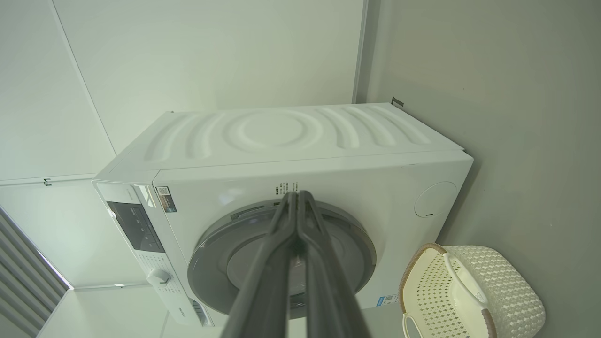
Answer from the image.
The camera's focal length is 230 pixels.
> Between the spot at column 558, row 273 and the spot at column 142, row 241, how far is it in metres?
0.703 m
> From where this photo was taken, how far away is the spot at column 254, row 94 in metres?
0.883 m
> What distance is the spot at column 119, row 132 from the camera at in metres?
0.884 m
